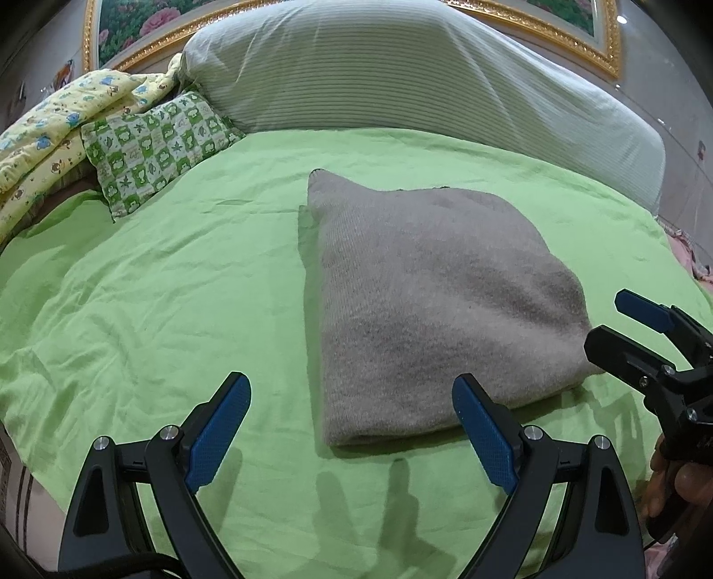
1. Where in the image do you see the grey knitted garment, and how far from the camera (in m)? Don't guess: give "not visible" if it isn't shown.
(x=427, y=302), 0.17 metres
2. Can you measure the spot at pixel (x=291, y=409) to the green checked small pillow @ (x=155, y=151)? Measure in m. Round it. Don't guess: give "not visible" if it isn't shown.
0.59 metres
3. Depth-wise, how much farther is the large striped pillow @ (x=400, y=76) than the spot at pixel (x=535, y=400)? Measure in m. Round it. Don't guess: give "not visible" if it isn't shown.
0.29 metres
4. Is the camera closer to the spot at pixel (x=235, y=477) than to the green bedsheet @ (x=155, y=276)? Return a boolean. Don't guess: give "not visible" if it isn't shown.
true
